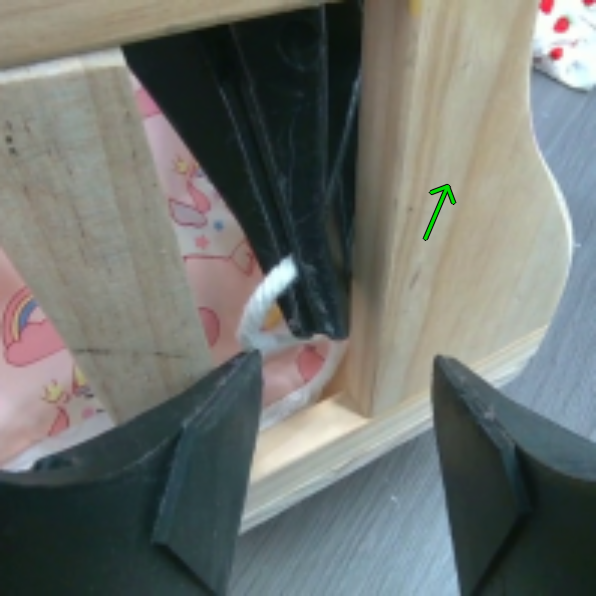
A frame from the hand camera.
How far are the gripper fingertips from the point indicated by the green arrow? Around 2.2 inches.
